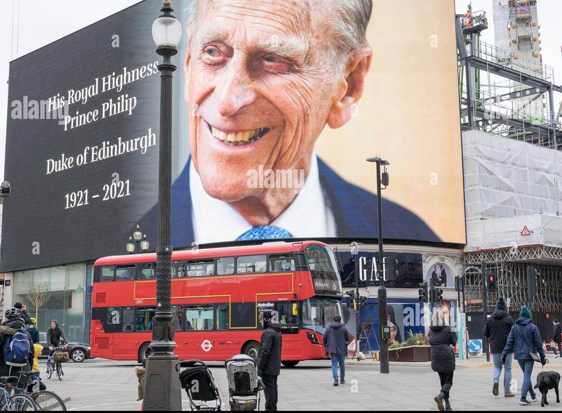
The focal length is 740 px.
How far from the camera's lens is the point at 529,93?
2373 inches

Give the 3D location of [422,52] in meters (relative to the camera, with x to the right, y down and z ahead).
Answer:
(9.27, -10.09, 48.32)

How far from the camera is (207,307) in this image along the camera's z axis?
2841 cm

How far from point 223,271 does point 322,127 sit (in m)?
19.8

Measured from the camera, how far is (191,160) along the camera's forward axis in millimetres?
49197

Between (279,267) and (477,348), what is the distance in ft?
40.9

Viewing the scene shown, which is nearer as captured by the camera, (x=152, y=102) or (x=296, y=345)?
(x=296, y=345)

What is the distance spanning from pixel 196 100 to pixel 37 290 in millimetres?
22736

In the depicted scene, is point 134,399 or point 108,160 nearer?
point 134,399

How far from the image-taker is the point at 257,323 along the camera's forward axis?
27.2 m

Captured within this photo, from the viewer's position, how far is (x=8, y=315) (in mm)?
12408

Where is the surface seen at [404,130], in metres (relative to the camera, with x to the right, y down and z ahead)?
(7.87, -4.84, 47.08)

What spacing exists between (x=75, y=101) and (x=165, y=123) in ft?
161

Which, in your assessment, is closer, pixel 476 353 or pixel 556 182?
pixel 476 353

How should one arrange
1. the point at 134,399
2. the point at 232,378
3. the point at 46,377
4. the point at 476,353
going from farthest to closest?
the point at 476,353
the point at 46,377
the point at 134,399
the point at 232,378

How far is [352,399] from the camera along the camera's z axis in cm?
1581

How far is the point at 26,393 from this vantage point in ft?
35.6

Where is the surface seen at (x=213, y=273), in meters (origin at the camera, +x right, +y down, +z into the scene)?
(-2.63, 2.59, 28.39)

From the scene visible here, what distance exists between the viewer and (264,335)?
40.2 ft

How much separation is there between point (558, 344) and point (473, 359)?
523 centimetres

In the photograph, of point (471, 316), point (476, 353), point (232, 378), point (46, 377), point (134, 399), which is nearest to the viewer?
point (232, 378)

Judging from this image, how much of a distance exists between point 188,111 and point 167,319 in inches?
1535

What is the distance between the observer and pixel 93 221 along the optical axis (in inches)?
2188
